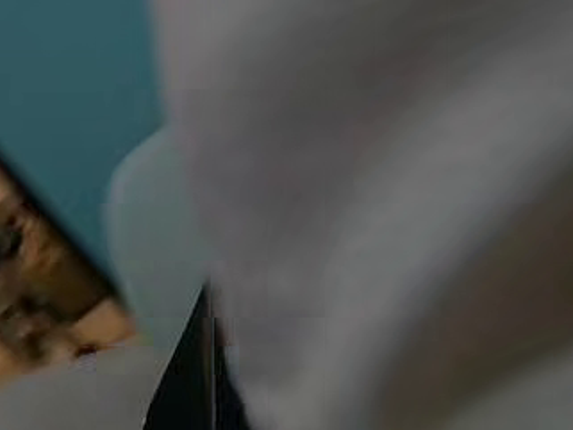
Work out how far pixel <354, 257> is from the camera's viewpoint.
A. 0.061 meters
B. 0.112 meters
A
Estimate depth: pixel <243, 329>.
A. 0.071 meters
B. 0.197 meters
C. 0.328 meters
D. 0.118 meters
A
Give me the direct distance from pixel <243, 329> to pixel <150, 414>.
0.015 meters
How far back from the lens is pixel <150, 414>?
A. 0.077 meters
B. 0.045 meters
A
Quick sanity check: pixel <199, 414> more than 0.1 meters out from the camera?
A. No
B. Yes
A
